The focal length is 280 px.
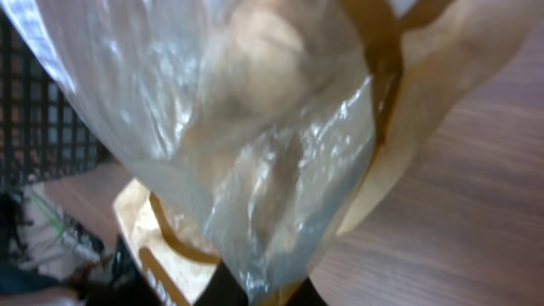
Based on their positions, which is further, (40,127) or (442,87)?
(40,127)

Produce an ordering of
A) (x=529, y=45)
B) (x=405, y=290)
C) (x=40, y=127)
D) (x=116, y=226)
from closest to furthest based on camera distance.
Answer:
(x=529, y=45)
(x=405, y=290)
(x=40, y=127)
(x=116, y=226)

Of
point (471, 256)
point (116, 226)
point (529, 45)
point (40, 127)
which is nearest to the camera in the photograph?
point (529, 45)

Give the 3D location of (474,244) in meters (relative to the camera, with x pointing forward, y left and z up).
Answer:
(0.261, -0.196, -0.088)

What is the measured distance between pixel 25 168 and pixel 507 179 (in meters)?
0.621

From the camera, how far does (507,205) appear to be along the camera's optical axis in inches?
9.71

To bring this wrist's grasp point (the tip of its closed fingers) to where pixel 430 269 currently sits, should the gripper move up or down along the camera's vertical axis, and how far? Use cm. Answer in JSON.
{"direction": "down", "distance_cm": 8.6}

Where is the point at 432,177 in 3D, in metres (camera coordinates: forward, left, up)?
(0.277, -0.164, -0.026)

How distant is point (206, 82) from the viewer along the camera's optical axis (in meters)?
0.269

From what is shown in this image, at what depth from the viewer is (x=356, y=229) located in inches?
12.60

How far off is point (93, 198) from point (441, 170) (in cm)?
69.9

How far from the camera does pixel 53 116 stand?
0.440 m

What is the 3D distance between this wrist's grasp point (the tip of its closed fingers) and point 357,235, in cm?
25.5

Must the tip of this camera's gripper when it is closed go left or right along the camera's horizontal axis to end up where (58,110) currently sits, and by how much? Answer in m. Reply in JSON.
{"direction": "left", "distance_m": 0.344}

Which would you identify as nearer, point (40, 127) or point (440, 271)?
point (440, 271)

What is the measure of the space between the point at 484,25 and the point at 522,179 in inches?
5.50

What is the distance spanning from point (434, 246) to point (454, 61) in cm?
18.2

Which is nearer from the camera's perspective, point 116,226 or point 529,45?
point 529,45

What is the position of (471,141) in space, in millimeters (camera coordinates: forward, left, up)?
(258, -190, 10)

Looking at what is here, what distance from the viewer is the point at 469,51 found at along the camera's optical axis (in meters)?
0.250

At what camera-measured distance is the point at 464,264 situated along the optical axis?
10.48 inches

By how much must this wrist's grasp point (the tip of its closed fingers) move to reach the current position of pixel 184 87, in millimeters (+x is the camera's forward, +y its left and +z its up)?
(172, 82, 97)

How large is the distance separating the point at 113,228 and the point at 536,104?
71.4 centimetres

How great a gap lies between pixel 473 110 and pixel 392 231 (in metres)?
0.145

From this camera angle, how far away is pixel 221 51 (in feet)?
0.898

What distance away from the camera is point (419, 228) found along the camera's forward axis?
28.5 centimetres

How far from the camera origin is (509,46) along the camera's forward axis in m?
0.238
